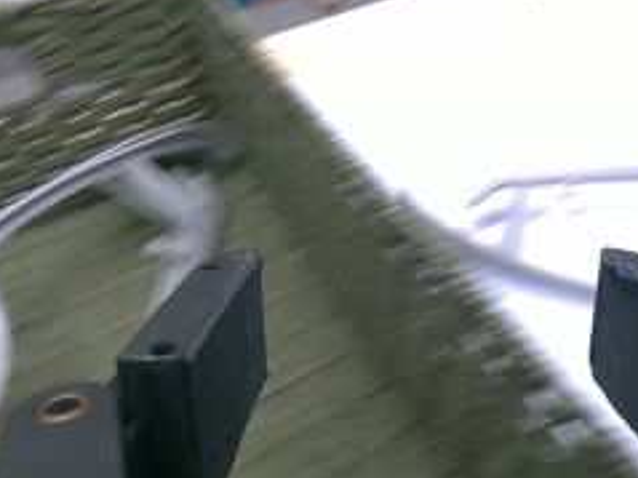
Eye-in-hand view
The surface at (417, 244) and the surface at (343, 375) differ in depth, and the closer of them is the surface at (417, 244).
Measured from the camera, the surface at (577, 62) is 43.8 cm away.
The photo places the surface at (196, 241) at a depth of 31.9 cm.
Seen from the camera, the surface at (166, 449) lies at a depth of 7.2 cm.
